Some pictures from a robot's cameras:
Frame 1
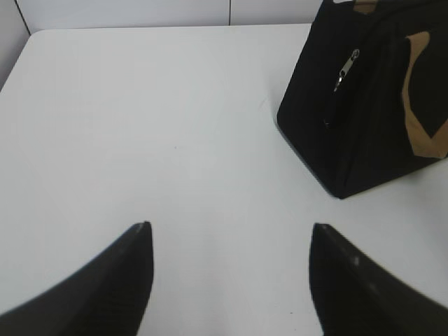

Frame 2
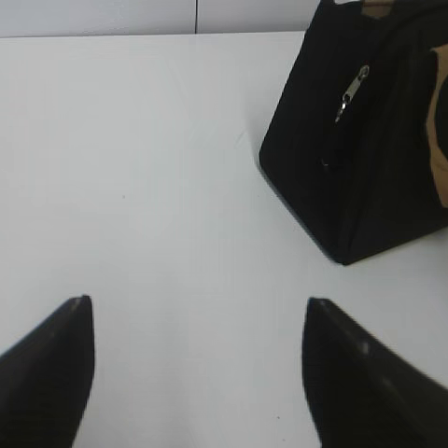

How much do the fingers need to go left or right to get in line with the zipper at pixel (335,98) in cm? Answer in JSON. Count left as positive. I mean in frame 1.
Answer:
{"left_cm": -11.0}
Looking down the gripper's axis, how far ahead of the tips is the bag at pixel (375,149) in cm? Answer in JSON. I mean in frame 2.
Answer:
{"answer_cm": 22.9}
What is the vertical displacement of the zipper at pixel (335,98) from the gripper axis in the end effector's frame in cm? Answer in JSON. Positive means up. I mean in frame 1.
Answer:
{"up_cm": 0.6}
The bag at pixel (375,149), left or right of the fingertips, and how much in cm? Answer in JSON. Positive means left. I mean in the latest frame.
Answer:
{"left_cm": -13.1}
